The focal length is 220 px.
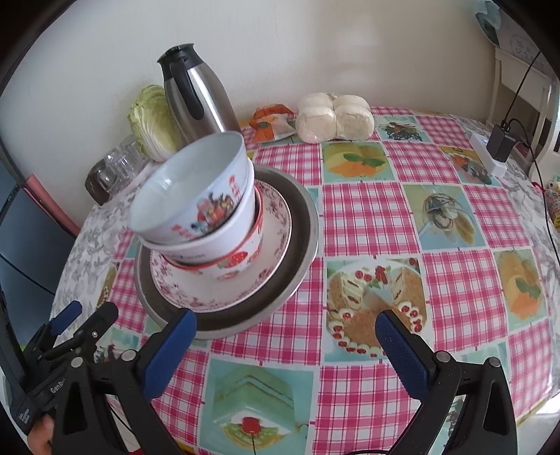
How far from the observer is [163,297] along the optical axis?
201 millimetres

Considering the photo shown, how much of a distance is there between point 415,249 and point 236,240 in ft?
0.68

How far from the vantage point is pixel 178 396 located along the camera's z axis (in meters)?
0.19

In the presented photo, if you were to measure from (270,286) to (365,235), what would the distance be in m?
0.14

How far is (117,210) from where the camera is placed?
1.446 feet

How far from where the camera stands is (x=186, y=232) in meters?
0.13

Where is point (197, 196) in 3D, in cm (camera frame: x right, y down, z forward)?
(-4.8, -2.8, 11.2)

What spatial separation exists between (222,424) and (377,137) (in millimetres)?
513

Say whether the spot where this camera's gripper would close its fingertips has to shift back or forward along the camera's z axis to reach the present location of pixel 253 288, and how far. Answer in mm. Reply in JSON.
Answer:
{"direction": "forward", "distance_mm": 61}

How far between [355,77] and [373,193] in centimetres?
37.3

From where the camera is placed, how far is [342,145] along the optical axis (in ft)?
1.16

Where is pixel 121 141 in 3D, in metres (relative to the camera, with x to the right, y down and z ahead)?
(-0.599, -0.388, 0.554)

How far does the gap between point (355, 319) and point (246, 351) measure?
120 millimetres

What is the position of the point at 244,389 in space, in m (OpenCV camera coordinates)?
(-0.041, 0.148, 0.185)

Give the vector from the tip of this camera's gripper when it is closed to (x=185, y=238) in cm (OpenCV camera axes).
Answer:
(-6.7, -4.2, 0.4)

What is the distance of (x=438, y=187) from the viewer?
26.5 cm

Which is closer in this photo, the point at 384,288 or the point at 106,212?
the point at 384,288

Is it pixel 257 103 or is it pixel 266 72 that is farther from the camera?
pixel 257 103

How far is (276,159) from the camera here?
0.37 metres

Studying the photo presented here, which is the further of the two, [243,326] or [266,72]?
[266,72]

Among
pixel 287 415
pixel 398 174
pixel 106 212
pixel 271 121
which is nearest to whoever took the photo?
pixel 287 415

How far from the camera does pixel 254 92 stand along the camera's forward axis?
1.514ft

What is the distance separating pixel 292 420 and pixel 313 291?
5.64 inches

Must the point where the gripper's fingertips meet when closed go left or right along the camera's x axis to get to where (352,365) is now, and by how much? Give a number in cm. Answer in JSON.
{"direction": "right", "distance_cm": 6.7}

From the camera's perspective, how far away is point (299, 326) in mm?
215

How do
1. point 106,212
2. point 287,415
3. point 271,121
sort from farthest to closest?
point 106,212 > point 271,121 > point 287,415

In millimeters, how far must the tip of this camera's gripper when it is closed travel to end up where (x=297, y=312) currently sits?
101
